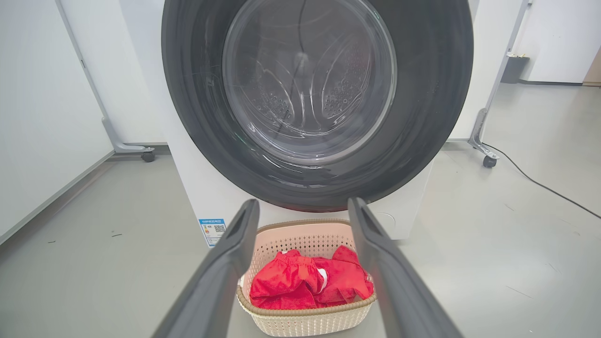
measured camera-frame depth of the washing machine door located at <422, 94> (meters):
0.339
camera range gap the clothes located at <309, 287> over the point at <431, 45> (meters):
0.156
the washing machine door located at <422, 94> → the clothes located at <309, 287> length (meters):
0.401
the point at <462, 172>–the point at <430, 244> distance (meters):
0.532
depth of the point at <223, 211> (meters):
0.590
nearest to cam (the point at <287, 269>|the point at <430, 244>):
point at <287, 269>
